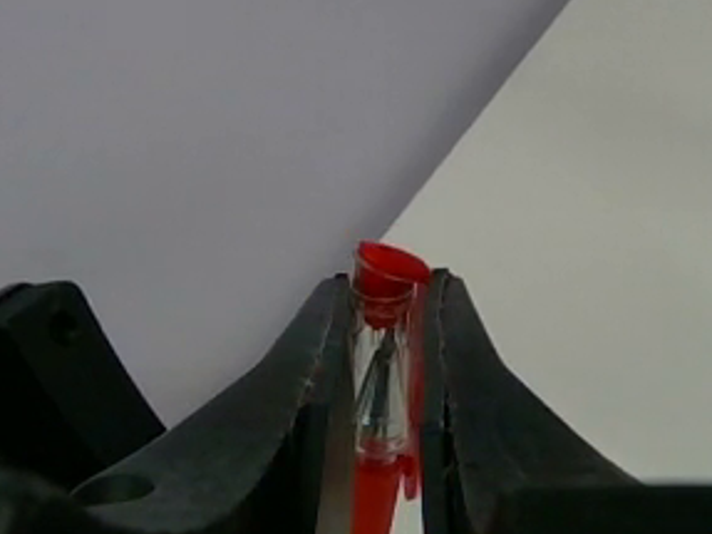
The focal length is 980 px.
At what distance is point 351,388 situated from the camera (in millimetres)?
128

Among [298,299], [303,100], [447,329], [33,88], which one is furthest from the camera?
[298,299]

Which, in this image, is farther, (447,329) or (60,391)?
(60,391)

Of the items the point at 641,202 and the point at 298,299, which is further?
the point at 298,299

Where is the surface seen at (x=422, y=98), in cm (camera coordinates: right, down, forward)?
(5.0, -12.5, 71.9)

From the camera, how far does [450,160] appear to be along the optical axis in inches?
27.75

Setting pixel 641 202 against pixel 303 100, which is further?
pixel 303 100

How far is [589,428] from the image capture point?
50.1 cm

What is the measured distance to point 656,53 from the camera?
1.994ft

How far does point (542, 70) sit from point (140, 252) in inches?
12.08

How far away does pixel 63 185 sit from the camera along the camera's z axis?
0.644 metres

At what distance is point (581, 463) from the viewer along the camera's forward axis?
8.0 cm

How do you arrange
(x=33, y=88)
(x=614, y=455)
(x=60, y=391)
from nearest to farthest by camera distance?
(x=60, y=391) < (x=614, y=455) < (x=33, y=88)

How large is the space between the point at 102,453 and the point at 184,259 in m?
0.504

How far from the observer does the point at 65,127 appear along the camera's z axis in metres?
0.629

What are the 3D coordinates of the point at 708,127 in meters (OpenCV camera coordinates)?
(0.202, -0.079, 0.545)

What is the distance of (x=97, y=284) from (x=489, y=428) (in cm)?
62.1

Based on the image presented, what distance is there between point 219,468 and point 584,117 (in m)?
0.578

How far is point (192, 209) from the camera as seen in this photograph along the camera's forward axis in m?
0.686

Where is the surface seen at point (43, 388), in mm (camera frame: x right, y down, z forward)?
(-61, 23, 199)

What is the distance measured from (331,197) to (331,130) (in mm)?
52

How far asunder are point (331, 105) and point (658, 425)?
33.5 cm

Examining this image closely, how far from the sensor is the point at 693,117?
1.829 ft
